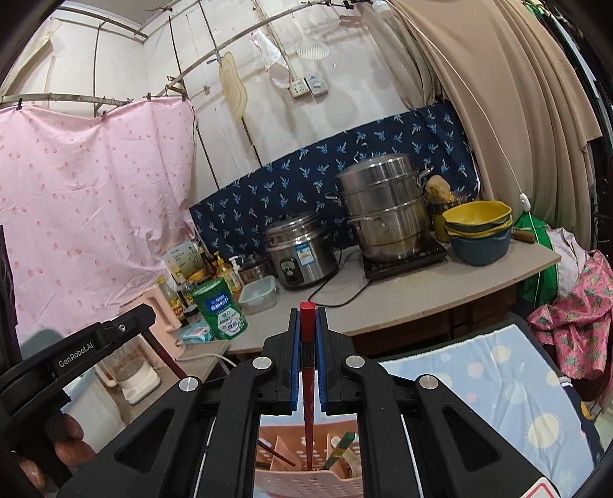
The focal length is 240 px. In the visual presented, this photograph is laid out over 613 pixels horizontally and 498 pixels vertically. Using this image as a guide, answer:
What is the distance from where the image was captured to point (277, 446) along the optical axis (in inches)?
8.54

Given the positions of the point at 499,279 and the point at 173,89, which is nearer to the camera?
the point at 499,279

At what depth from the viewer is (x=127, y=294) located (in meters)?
0.71

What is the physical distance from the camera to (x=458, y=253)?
0.63m

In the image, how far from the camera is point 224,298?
2.297 feet

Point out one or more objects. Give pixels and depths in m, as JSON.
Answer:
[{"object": "green-handled utensil", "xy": [339, 446], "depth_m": 0.135}]

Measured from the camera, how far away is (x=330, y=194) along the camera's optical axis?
102.9cm

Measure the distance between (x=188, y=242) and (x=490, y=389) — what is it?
135.7 centimetres

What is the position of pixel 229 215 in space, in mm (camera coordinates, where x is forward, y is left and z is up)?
(1163, 403, 216)

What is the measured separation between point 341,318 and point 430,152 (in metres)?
0.79

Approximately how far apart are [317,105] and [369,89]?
277mm

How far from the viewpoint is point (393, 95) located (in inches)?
36.35

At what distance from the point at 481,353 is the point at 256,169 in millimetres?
1089

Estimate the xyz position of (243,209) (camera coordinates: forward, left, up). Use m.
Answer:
(1.135, 0.323, 0.237)

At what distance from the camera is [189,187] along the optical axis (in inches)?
46.03

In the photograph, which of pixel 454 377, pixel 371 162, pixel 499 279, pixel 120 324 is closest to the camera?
pixel 120 324

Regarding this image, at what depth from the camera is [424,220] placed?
27.31 inches

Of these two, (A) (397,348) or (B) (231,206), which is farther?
(B) (231,206)
